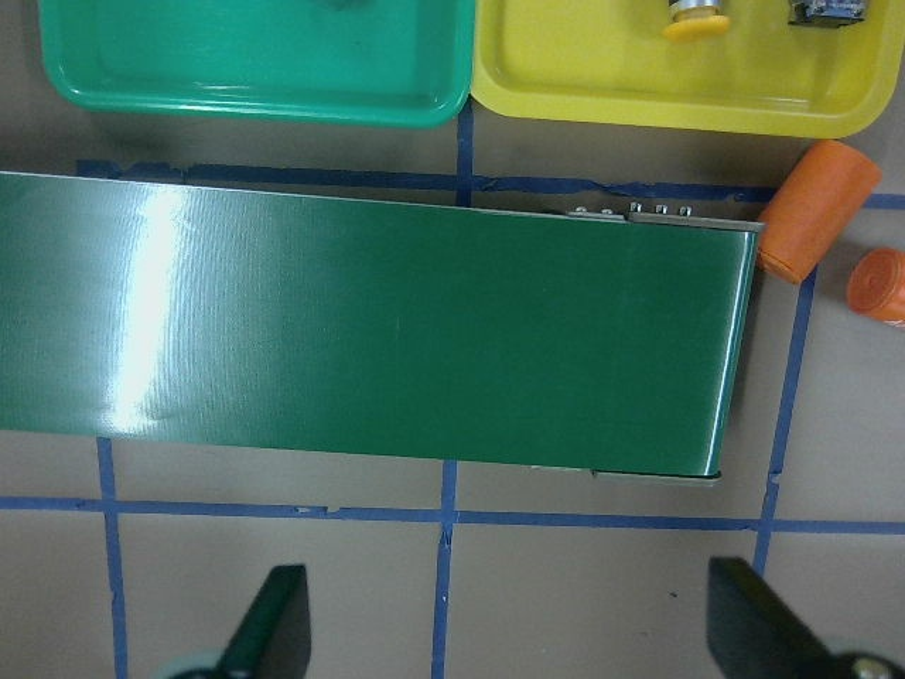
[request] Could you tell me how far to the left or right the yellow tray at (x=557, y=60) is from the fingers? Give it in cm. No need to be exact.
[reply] My estimate is 5 cm right.
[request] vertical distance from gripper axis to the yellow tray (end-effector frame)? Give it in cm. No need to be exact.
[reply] Around 20 cm up, I think.
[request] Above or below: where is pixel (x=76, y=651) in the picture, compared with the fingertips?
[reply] Pixel (x=76, y=651) appears below the fingertips in the picture.
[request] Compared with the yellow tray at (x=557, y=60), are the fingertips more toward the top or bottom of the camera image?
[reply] The fingertips are nearer the bottom of the camera image than the yellow tray at (x=557, y=60).
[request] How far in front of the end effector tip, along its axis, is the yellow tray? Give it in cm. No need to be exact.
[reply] Approx. 27 cm.
